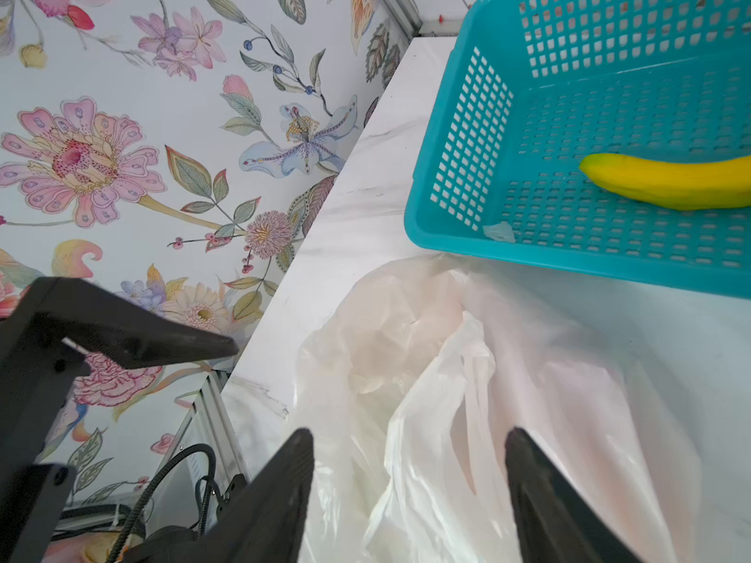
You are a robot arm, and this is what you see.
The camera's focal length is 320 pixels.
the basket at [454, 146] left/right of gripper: Right.
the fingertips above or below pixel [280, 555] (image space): Above.
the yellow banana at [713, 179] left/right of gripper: Right.
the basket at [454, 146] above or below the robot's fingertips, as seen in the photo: Above.
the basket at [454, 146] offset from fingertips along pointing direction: 27.8cm.
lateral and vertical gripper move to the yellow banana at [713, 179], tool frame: Right: 22.7cm; up: 3.8cm.
